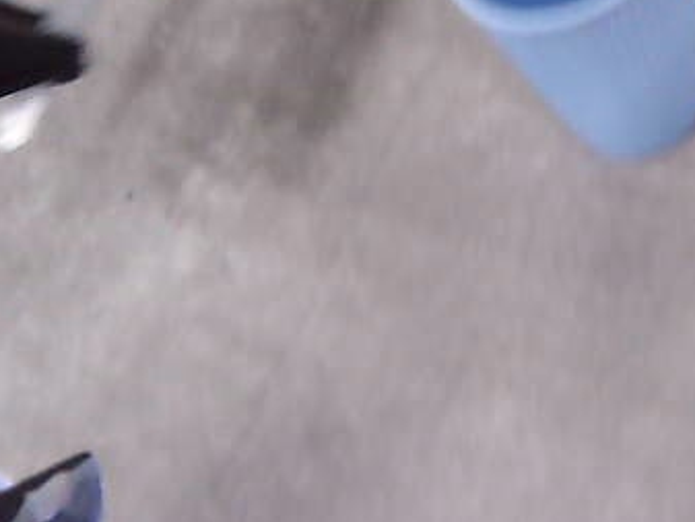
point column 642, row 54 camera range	11 inches
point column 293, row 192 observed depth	17 inches
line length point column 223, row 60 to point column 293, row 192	4 inches
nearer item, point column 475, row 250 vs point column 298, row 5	point column 475, row 250
